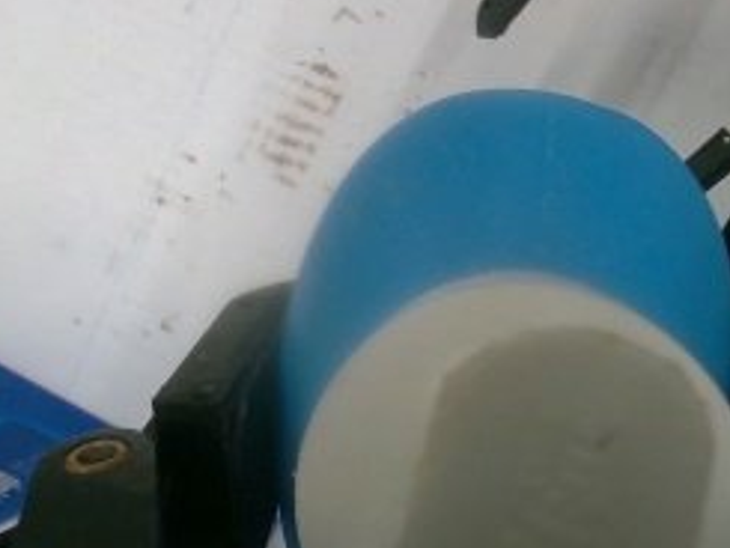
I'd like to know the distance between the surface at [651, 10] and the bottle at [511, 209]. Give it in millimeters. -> 323
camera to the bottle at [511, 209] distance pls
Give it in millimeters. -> 71
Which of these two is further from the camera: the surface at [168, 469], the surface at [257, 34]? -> surface at [257, 34]
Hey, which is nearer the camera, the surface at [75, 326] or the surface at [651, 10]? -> surface at [651, 10]
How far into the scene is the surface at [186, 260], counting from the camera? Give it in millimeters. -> 384
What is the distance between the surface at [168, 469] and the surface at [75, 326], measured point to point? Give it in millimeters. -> 361
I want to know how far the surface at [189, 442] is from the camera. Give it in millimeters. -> 72
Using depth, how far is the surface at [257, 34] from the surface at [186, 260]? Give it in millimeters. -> 133
